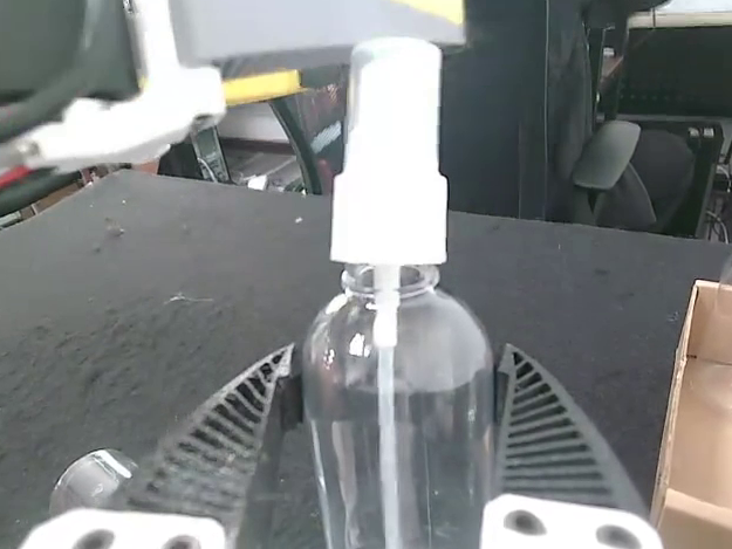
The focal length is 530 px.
Report the depth value at the spray bottle at (390, 393). Use centimeters. Round it. Return JSON.
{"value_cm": 11}
Roughly how far is the spray bottle at (390, 393) from the point at (545, 293) in the actual scene? Use centimeters. Round it. Return JSON.
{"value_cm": 29}
Report the point-to-point distance between the point at (137, 285) and the point at (453, 395). Use centimeters. Round it. Return JSON.
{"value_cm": 41}
What distance is the point at (561, 235) from the camera at? Use centimeters. Round it. Return JSON.
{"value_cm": 43}
